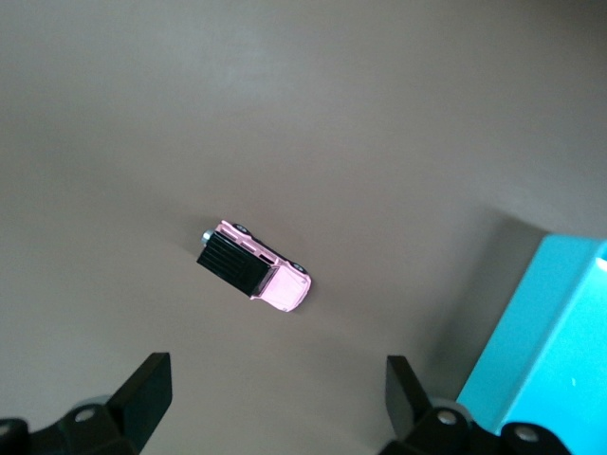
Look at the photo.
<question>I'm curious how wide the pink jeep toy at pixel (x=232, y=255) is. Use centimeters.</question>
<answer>5.8 centimeters.</answer>
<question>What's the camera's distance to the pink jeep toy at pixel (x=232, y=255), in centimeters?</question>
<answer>39.1 centimeters.</answer>
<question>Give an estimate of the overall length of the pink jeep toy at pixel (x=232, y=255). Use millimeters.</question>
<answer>134 millimeters.</answer>
